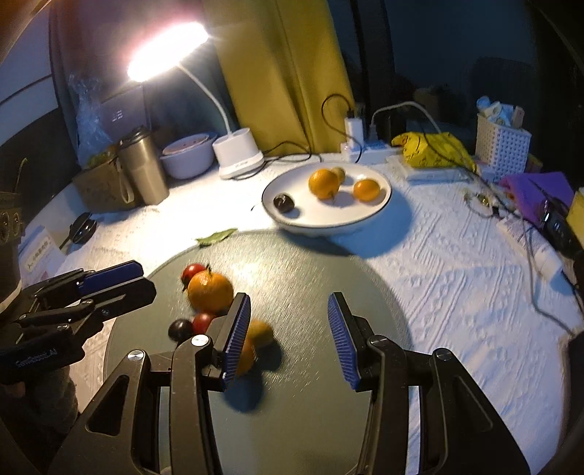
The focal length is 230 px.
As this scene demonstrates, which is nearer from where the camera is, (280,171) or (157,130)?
(280,171)

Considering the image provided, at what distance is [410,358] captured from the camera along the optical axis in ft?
0.223

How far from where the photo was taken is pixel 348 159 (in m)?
0.398

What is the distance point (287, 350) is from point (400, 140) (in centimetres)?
38.2

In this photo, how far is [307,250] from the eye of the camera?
0.252m

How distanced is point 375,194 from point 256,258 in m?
0.174

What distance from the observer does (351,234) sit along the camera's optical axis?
260mm

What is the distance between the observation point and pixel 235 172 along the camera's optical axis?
1.454 ft

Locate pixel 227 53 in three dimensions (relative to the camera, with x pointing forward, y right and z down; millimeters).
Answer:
(330, -125, -377)

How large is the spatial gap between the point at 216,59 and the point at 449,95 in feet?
1.800

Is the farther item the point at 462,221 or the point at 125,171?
the point at 125,171

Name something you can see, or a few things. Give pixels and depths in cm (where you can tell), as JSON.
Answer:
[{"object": "power strip", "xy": [361, 145], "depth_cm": 39.9}, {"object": "dark plum", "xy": [180, 329], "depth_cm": 17.2}, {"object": "small yellowish fruit", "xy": [339, 173]}, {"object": "round grey mat", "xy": [314, 402], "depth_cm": 13.1}, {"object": "white plate", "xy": [338, 211], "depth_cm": 29.2}]

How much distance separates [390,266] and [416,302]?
0.162 ft

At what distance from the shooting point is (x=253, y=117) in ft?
1.466

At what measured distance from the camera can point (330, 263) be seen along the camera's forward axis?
230 millimetres

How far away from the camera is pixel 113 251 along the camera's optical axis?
324 mm

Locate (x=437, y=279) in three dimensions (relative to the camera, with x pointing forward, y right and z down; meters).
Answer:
(0.187, 0.147, 0.040)

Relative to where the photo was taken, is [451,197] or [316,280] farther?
[451,197]
